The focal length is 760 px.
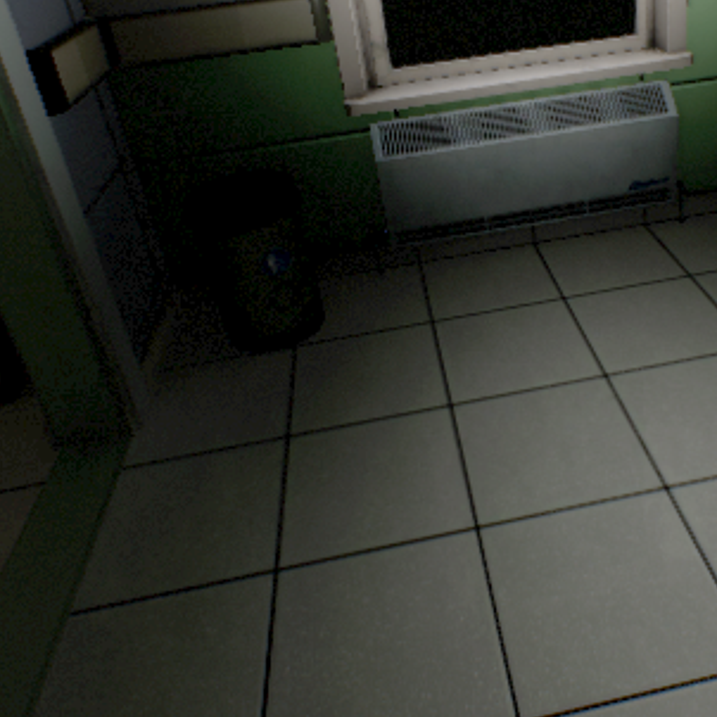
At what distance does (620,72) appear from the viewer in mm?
2668

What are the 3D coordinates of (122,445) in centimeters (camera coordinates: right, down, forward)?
(-68, 24, 252)

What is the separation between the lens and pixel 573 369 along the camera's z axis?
2.41m

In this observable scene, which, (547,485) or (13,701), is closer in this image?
(13,701)

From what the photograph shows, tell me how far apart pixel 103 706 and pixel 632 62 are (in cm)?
256

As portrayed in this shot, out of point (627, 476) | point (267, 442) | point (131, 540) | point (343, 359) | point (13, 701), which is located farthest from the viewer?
point (343, 359)

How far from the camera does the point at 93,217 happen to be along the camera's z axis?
2.53 metres

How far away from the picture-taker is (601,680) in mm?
1591

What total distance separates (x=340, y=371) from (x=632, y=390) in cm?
98

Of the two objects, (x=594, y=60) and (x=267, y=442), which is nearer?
(x=267, y=442)

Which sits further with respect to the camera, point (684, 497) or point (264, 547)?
point (264, 547)

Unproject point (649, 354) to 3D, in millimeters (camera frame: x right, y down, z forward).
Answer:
(959, -14, 2392)

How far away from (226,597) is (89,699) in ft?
1.06

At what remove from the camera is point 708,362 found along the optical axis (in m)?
2.30

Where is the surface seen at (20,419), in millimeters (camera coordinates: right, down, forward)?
(-1084, 168, 2803)

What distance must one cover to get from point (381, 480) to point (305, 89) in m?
1.50

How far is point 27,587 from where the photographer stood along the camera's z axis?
6.97ft

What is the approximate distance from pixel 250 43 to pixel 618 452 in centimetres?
186

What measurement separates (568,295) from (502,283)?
0.28 meters

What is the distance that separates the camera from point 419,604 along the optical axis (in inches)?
72.5

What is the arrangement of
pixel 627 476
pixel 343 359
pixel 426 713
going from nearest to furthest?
pixel 426 713 → pixel 627 476 → pixel 343 359

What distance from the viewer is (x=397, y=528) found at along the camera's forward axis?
6.69 ft

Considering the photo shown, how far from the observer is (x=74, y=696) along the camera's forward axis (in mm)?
1869
